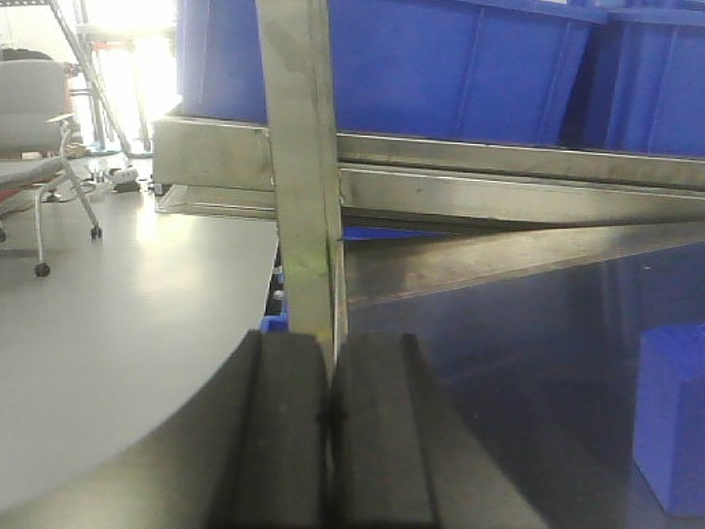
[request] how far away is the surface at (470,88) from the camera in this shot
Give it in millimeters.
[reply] Approx. 747 millimeters.
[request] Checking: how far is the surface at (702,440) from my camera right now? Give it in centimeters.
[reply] Approx. 29.5 centimeters.
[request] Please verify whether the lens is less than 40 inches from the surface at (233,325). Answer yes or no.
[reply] No.
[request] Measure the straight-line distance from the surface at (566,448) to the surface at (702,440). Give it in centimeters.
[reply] Approx. 7.3 centimeters.
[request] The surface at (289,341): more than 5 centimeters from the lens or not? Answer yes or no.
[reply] Yes.
